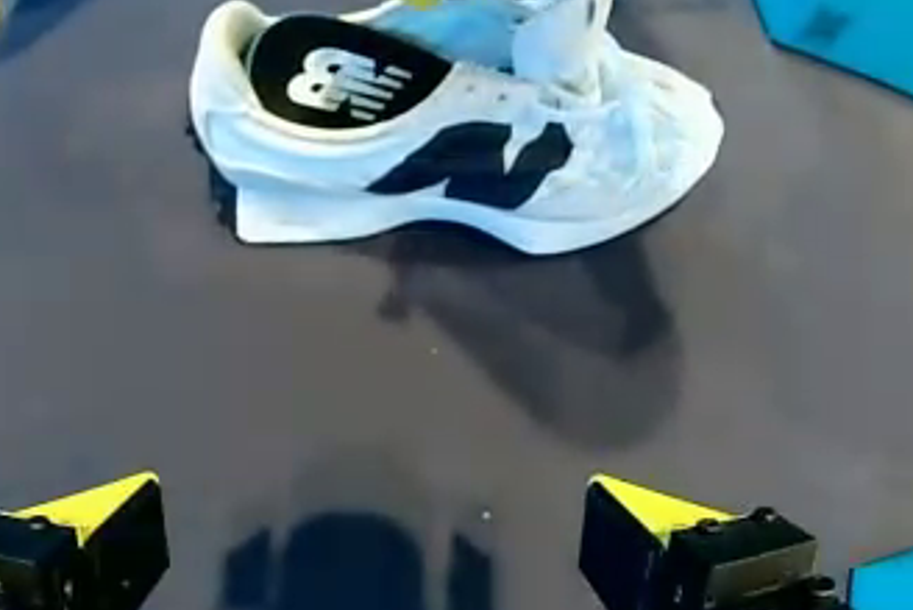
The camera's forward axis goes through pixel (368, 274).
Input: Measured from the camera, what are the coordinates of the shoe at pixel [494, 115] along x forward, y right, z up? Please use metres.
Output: 0.246, 0.052, 0.069
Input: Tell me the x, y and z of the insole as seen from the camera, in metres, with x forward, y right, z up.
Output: 0.250, -0.022, 0.089
